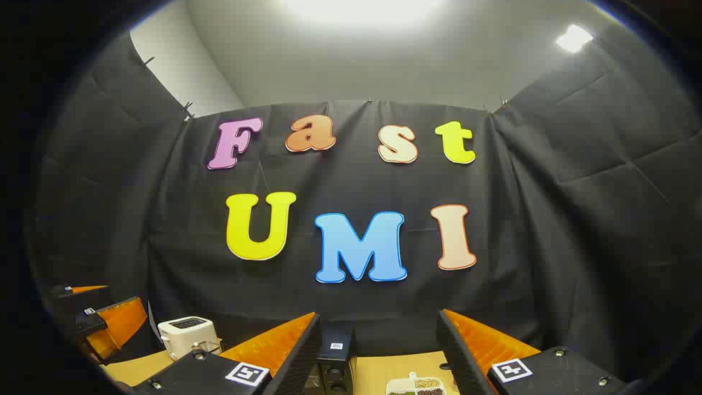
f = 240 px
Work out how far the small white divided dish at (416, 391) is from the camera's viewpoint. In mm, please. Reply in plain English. The distance from the camera to the small white divided dish at (416, 391) is 353 millimetres.
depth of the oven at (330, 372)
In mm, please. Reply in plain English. From the viewpoint of this photo, the oven at (330, 372) is 341 millimetres away.
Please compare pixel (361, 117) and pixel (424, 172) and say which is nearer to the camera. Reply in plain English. Comparing pixel (361, 117) with pixel (424, 172), the nearer to the camera is pixel (424, 172).
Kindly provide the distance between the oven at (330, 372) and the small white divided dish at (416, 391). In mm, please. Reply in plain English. The real-world distance between the oven at (330, 372) and the small white divided dish at (416, 391) is approximately 244 millimetres.
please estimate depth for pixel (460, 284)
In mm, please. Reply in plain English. Along the camera's viewing axis, pixel (460, 284) is 721 millimetres out.
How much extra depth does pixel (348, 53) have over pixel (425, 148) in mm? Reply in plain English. From the viewpoint, pixel (348, 53) is farther than pixel (425, 148) by approximately 861 millimetres.
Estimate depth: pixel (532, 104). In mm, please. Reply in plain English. The camera's distance to pixel (532, 104) comes out to 820 millimetres.
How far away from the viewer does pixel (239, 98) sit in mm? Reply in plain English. Pixel (239, 98) has a depth from the camera of 2449 millimetres.
